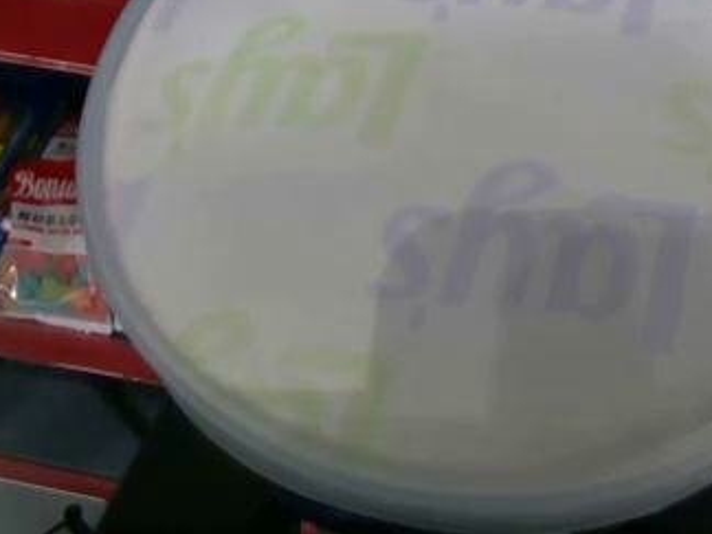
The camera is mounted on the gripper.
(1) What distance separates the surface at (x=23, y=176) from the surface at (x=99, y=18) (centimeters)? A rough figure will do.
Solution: 45
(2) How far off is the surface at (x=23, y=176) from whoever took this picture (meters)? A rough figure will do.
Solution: 0.70
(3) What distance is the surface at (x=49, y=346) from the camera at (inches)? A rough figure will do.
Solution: 27
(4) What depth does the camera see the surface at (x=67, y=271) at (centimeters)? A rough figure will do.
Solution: 68
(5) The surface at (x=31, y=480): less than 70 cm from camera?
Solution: No
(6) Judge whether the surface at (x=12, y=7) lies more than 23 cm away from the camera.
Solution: Yes
